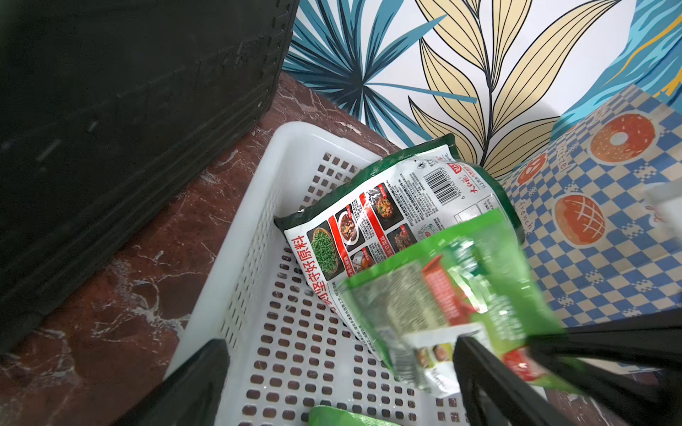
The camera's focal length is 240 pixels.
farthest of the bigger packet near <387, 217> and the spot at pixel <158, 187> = The bigger packet near <387, 217>.
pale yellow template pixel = Not found.
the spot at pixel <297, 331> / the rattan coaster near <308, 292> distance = Can't see any rattan coaster.
